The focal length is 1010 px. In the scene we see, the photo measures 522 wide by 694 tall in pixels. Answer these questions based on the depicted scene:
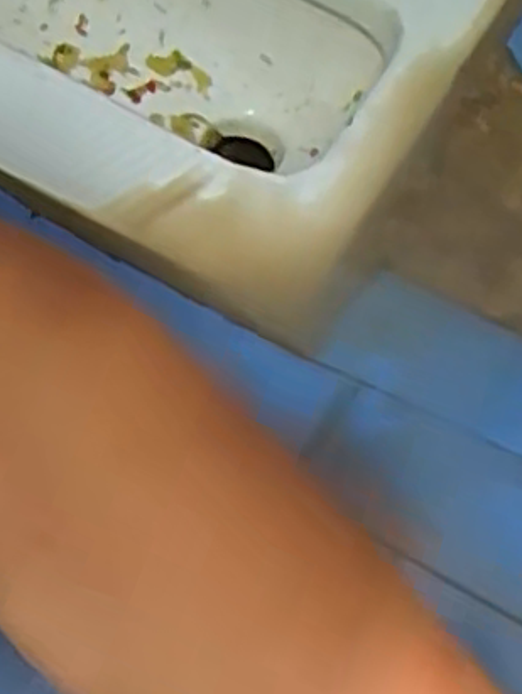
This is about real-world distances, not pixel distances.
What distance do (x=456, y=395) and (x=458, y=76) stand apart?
280 millimetres

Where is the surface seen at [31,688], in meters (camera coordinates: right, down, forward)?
(-0.129, 0.190, 0.570)

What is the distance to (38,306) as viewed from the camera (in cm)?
24.8

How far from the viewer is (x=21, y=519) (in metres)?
0.239

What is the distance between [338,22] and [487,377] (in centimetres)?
38.5

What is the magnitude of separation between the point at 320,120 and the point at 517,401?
372mm

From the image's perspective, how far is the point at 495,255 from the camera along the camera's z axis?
73.9cm

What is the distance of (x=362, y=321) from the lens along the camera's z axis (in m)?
0.713

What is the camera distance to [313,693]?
21.6 centimetres

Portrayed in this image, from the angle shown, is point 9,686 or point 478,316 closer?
point 9,686

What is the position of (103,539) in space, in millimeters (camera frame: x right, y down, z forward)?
(-36, 44, 233)

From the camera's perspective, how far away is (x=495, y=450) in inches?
26.59

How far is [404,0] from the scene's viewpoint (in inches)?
33.38

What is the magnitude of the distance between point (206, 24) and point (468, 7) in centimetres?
26.1

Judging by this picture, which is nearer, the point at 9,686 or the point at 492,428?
the point at 9,686

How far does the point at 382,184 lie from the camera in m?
0.760

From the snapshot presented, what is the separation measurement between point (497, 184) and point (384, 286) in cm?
13.2

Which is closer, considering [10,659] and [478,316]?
[10,659]

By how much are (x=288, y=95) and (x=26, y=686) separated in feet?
1.930

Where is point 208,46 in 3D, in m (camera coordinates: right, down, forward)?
(-0.051, -0.292, 0.970)

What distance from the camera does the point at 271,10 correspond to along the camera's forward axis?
932 mm
